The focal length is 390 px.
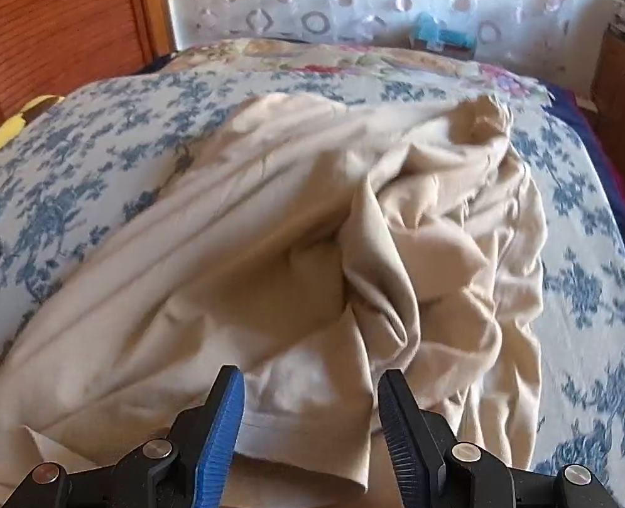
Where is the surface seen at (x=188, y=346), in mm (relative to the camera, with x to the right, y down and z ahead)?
(-51, 37, 150)

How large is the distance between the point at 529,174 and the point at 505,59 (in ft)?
6.314

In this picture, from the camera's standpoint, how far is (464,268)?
0.505ft

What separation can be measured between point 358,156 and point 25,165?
0.381 m

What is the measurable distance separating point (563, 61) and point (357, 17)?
114.4cm

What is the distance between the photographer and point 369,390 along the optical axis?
12.3 centimetres

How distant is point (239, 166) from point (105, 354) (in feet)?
0.400

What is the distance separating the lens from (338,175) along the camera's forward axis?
183 millimetres

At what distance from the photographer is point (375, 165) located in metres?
0.182

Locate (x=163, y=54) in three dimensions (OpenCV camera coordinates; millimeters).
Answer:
(-607, -831, 1362)

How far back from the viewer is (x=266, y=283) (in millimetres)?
167

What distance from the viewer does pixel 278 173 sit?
193mm

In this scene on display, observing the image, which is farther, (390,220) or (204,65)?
(204,65)

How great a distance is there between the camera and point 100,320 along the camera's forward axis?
0.514 feet

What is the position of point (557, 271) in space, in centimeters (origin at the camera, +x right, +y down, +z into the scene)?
(14.9, 0.9, 20.2)

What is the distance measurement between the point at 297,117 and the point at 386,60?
1.139 metres

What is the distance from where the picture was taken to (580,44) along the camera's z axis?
1467mm

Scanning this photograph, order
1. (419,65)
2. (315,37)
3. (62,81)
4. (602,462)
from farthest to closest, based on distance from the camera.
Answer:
(315,37) > (419,65) > (62,81) > (602,462)

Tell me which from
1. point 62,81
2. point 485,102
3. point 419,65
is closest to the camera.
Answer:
point 485,102

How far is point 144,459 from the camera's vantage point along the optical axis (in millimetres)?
68

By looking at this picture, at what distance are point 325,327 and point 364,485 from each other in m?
0.063

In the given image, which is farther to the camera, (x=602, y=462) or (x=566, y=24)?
(x=566, y=24)
